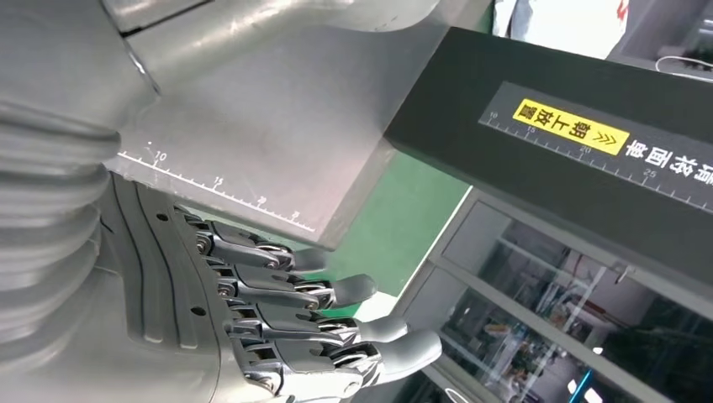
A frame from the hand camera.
> What's the distance from my viewpoint to pixel (511, 79)? Answer in a sentence.
Pixel (511, 79) has a depth from the camera of 12.8 inches.
> Distance from pixel (501, 75) to pixel (527, 99)? Answer in a sentence.
A string stretched from pixel (527, 99) to pixel (501, 75) would measure 1.4 inches.
> Report the depth value at pixel (527, 99). Answer in a sentence.
Measured from the camera, pixel (527, 99) is 12.4 inches away.
> Next: pixel (710, 197) or pixel (456, 33), which is closer to the camera? Answer in a sentence.
From the camera's viewpoint, the closer of pixel (710, 197) and pixel (456, 33) is pixel (710, 197).
> Depth check: which is nearer the camera, pixel (603, 137) or pixel (501, 75)? Answer in a sentence.
Looking at pixel (603, 137) and pixel (501, 75), what sits nearer the lens is pixel (603, 137).
> Let me know the depth of pixel (430, 22). Answer in a sentence.
In camera coordinates, pixel (430, 22) has a depth of 13.8 inches.
> How distant is pixel (430, 22) from pixel (603, 137)? Answer in a sentence.
distance from pixel (603, 137) to pixel (430, 22) is roughly 7.4 inches
